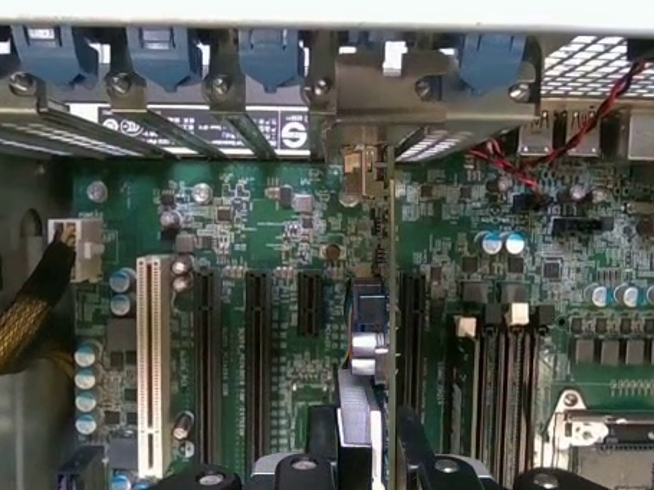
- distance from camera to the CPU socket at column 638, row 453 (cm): 23
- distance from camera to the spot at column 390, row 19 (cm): 7
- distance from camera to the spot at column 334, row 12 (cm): 7
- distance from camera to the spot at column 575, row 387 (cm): 23
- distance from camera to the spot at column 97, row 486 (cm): 22
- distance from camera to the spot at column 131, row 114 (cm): 12
